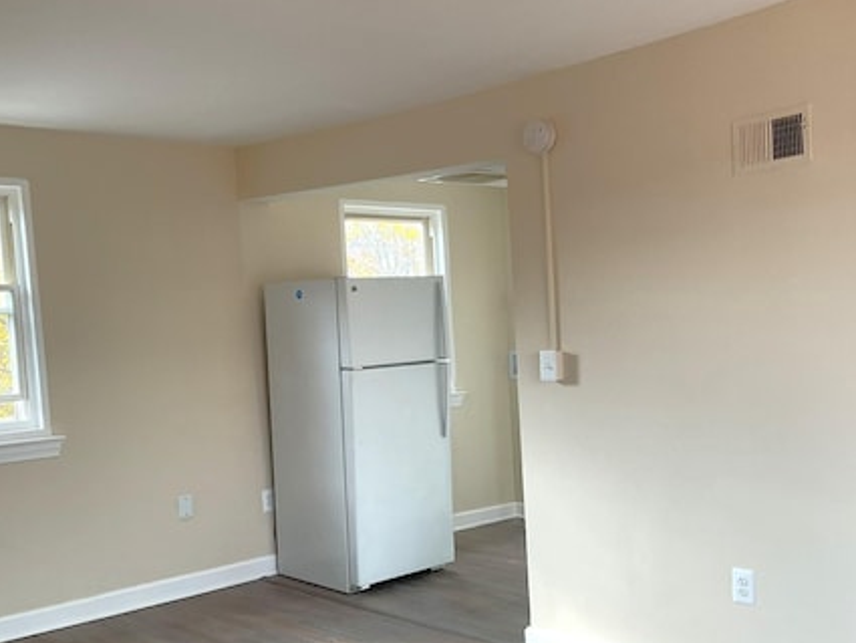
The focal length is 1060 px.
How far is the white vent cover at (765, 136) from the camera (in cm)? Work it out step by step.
Endpoints: (731, 148), (809, 131)
True span ≈ 25.4 cm
Span in pixels = √((809 - 731)² + (148 - 131)²) = 80 px
Depth = focal length · true span / span in pixels = 1060 · 25.4 / 80 = 336.6 cm
